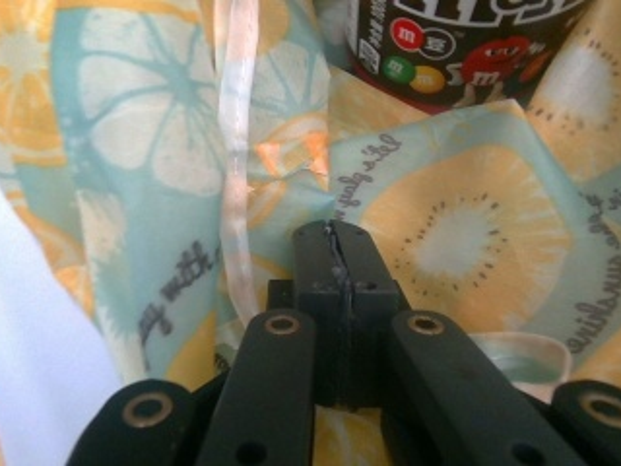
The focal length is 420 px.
Give the depth of the spot at (220, 441) relative to the camera. [centimeters] 4.8 cm
the depth at the spot at (305, 336) (centimeters)? 6.8 cm
Which is the more faraway one, the spot at (4, 239) or the spot at (228, 51)? the spot at (4, 239)
Estimate the camera's range to the spot at (323, 241). [centimeters] 9.6 cm
